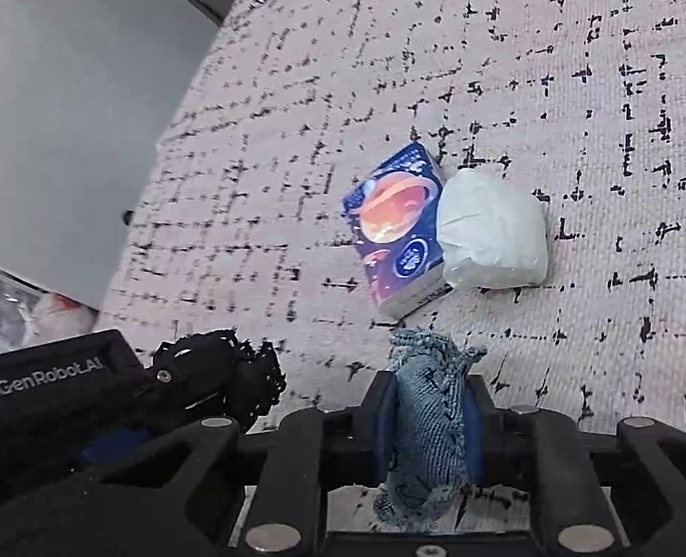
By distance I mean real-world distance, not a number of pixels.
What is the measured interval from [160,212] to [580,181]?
14.00 inches

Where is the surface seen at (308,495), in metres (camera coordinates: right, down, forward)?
(-0.006, 0.030, 0.070)

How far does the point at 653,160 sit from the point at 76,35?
1447 millimetres

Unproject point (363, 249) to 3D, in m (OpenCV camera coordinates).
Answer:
(0.010, -0.013, 0.252)

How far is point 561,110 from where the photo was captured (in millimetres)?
226

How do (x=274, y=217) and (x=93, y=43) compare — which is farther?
(x=93, y=43)

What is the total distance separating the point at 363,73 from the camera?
331 mm

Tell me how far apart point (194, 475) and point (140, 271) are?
0.393 meters

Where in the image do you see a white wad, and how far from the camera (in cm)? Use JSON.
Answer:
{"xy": [495, 240], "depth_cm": 19.0}

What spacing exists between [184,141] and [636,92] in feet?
1.254

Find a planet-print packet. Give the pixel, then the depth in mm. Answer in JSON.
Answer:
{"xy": [398, 240], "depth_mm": 239}

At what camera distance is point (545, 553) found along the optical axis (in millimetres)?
53

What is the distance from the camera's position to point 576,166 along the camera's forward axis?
0.210m

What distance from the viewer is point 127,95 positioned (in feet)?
4.377

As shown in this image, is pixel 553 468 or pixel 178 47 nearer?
pixel 553 468

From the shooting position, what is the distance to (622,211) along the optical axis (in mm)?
188

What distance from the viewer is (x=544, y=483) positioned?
6.9 cm

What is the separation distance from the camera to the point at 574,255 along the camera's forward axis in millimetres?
196

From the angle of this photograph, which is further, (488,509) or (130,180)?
(130,180)
